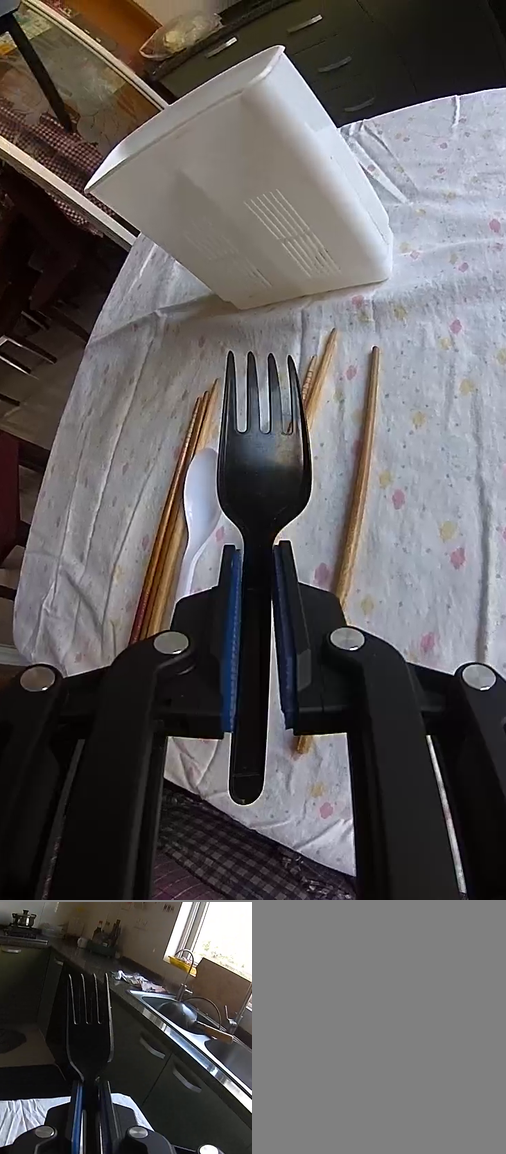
[request] Which is closer to the camera if you compare the sink located at (239, 1064) and pixel (182, 1036)? Tell me briefly.
[reply] That's pixel (182, 1036).
[request] Does the black plastic fork located at (89, 1027) appear deeper in the image than pixel (202, 1088)?
[reply] no
[request] How far is pixel (52, 930) from where the picture was taken (m)? Tell me briefly.
[reply] 1.98 m or so.
[request] distance from the black plastic fork located at (89, 1027) to pixel (55, 1064) (m)? Tell me briefly.
[reply] Looks like 1.60 m.
